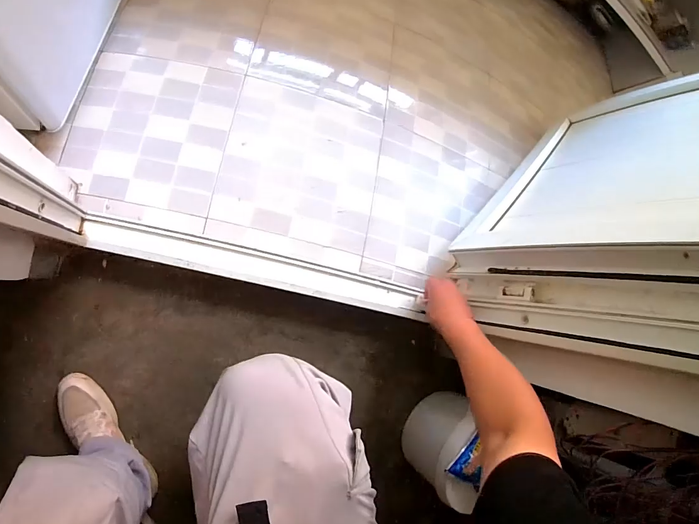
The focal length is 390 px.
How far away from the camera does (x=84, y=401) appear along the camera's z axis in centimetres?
48.7

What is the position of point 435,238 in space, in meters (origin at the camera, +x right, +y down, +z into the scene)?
(0.184, -0.051, 0.818)

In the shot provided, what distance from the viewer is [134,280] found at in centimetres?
57.2

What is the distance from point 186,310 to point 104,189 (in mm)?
262

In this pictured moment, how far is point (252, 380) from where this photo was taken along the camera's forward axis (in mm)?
383

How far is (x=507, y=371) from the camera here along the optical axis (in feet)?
1.44

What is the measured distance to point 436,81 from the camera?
863 millimetres

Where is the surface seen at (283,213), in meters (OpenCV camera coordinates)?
(-0.117, -0.088, 0.692)

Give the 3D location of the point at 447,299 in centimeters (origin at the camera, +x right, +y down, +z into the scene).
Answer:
(16.8, 5.9, 64.5)

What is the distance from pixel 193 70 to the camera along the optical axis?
63.7 cm

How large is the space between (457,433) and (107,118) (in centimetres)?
84.3

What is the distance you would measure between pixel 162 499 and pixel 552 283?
2.689ft

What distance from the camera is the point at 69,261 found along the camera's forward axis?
20.79 inches

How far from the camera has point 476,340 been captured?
0.53 metres

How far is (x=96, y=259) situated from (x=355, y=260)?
471 millimetres

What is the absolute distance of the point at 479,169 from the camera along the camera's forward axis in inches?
35.02

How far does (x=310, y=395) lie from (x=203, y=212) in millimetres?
398
